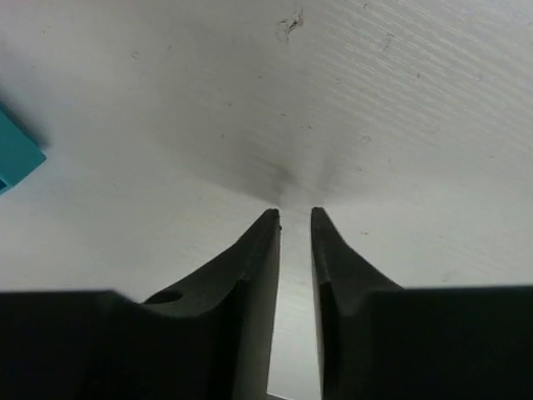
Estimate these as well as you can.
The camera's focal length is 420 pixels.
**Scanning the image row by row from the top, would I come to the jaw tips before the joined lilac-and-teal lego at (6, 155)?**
No.

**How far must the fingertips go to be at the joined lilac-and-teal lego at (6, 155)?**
It measures 9.7 cm.

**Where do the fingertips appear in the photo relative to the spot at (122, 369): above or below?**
In the photo, the fingertips are above the spot at (122, 369).

